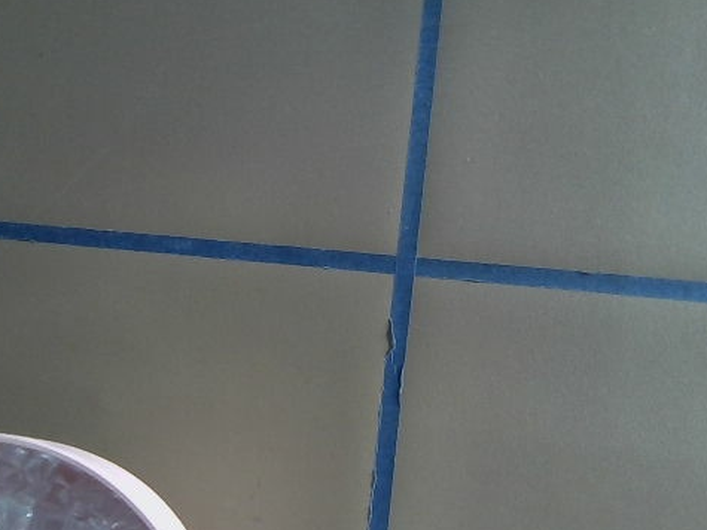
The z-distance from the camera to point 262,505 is 35 centimeters.
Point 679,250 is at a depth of 36 centimeters.
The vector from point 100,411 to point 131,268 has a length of 8 centimeters.
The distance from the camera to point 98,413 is 37 centimeters.
